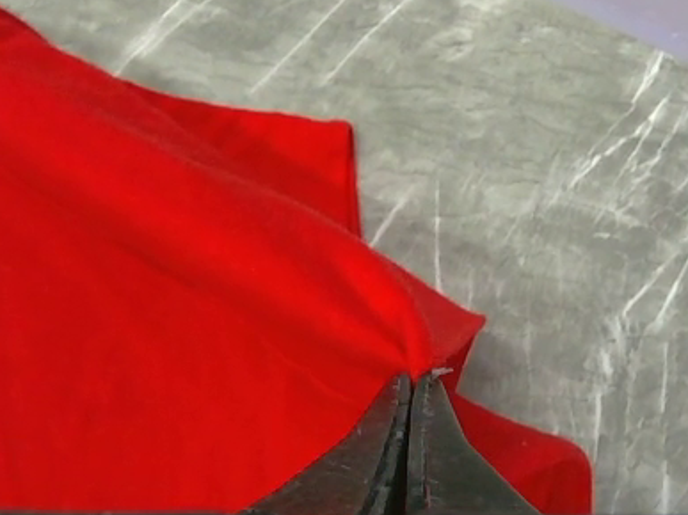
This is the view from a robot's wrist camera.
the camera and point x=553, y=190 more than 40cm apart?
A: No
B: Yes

A

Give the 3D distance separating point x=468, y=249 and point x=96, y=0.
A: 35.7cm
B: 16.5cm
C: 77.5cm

B

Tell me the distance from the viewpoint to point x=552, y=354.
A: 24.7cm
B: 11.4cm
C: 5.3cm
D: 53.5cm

A

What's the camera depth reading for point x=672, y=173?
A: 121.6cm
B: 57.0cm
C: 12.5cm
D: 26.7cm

D

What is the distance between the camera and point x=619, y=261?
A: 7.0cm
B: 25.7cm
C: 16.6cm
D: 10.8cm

B

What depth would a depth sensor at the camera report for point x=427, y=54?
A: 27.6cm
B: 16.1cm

A

